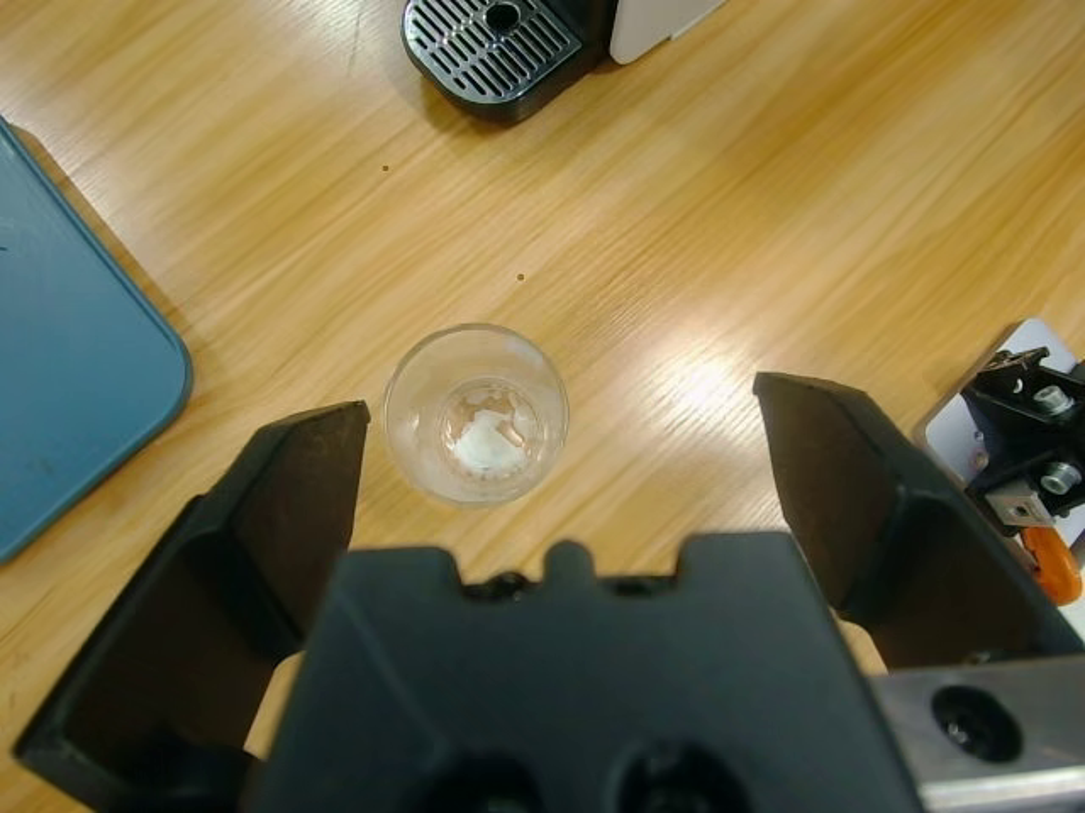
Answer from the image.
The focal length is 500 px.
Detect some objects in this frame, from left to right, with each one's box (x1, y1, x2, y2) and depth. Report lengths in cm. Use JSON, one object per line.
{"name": "blue tray", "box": [0, 119, 192, 562], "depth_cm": 26.3}
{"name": "black coffee machine", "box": [402, 0, 724, 124], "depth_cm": 27.0}

